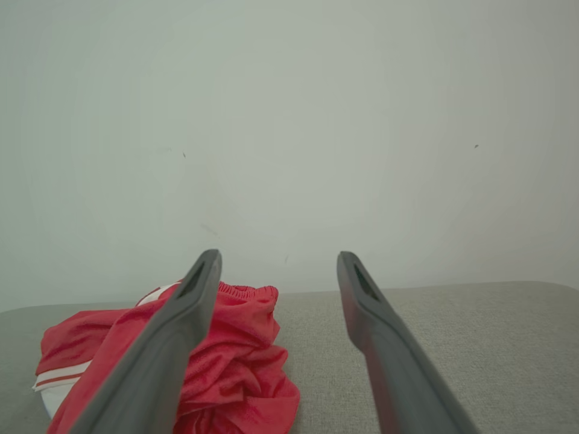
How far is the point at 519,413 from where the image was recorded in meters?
0.229

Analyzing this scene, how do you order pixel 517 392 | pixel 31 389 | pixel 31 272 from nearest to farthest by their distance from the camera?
pixel 517 392, pixel 31 389, pixel 31 272

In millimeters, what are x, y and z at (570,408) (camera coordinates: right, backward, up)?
(224, -229, -153)

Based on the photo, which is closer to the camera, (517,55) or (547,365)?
(547,365)

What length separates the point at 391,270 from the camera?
1.989ft

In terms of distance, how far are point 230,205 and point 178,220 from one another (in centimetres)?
12.2

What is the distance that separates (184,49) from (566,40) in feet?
2.120

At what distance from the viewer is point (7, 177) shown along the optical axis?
24.91 inches

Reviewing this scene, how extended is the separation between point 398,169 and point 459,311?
10.68 inches

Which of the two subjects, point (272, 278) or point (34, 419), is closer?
point (34, 419)

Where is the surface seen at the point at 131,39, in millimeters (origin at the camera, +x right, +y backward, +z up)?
(-293, -530, 330)

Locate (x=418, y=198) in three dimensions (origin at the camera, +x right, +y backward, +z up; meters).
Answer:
(0.239, -0.562, 0.034)

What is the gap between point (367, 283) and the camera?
91 millimetres

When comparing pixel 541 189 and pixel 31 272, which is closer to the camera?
pixel 541 189

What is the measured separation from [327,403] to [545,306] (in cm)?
32.1

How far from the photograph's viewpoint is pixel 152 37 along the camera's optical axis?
526mm

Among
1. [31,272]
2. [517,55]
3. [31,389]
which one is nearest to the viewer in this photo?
[31,389]

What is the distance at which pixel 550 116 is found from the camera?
501 millimetres

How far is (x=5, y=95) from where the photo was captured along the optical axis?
577mm

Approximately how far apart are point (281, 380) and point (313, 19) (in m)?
0.538

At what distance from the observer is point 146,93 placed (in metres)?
0.556

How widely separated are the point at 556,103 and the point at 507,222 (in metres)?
0.216

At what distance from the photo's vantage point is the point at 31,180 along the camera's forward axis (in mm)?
629
